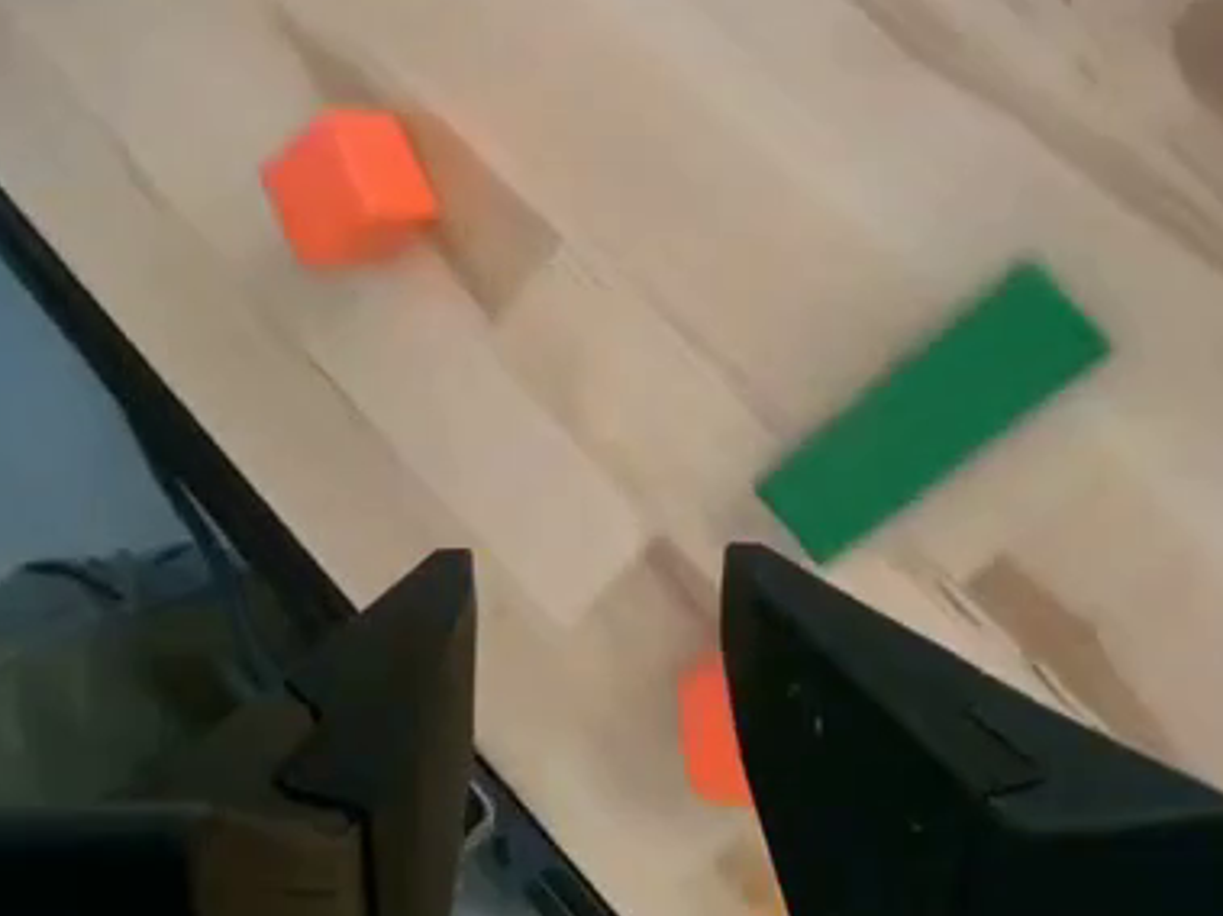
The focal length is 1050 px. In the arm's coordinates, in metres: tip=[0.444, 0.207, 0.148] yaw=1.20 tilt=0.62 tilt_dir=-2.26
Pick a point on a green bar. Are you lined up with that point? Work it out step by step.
Green bar: pixel (934, 408)
Where the gripper would land, going straight down: (928, 399)
Error right in the image ≈ 0.001 m
Error up in the image ≈ -0.002 m
Image right, in the arm's axes = (cos(yaw), sin(yaw)) = (cos(1.20), sin(1.20)) = (0.362, 0.932)
Image up, in the arm's axes = (-sin(yaw), cos(yaw)) = (-0.932, 0.362)
Move = error right · image right + error up · image up = 0.001 · (0.362, 0.932) + (-0.002) · (-0.932, 0.362) = (0.002, 0.000) m
Goal = tip + move = (0.444, 0.207) + (0.002, 0.000) = (0.446, 0.207) m
Length of the move = √(0.002² + 0.000²) = 0.002 m
Lined up (within 0.02 m)? 0.002 < 0.02, so yes
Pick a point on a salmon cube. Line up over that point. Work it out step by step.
Salmon cube: pixel (346, 182)
Where the gripper would land, going straight down: (928, 399)
Error right in the image ≈ -0.138 m
Error up in the image ≈ 0.047 m
Image right, in the arm's axes = (cos(yaw), sin(yaw)) = (cos(1.20), sin(1.20)) = (0.362, 0.932)
Image up, in the arm's axes = (-sin(yaw), cos(yaw)) = (-0.932, 0.362)
Move = error right · image right + error up · image up = -0.138 · (0.362, 0.932) + 0.047 · (-0.932, 0.362) = (-0.094, -0.112) m
Goal = tip + move = (0.444, 0.207) + (-0.094, -0.112) = (0.350, 0.095) m
Length of the move = √((-0.094)² + (-0.112)²) = 0.146 m
Lined up before the move (within 0.02 m)? 0.146 ≥ 0.02, so no
